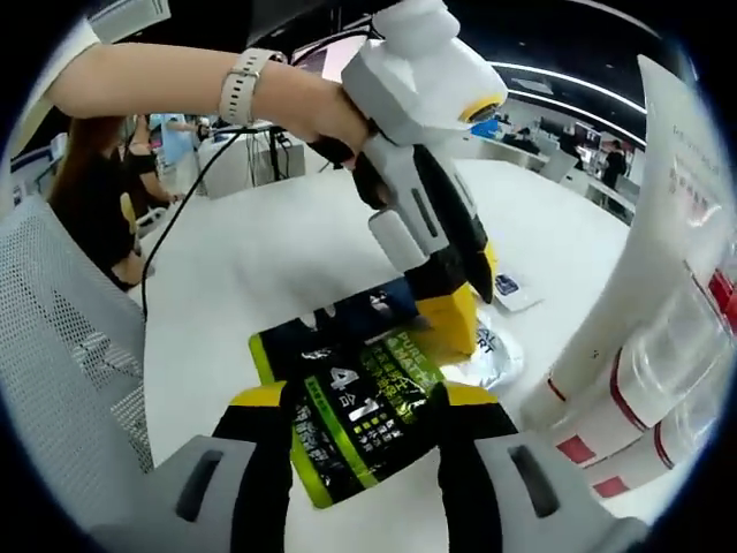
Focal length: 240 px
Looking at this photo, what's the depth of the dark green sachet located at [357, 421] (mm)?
104 millimetres
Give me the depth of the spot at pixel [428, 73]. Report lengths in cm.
7.6 centimetres
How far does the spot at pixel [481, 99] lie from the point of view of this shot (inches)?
3.2 inches
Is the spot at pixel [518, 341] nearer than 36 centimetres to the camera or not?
Yes
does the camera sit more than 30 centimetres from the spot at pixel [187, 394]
No
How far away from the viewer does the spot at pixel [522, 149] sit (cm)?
175.1 centimetres
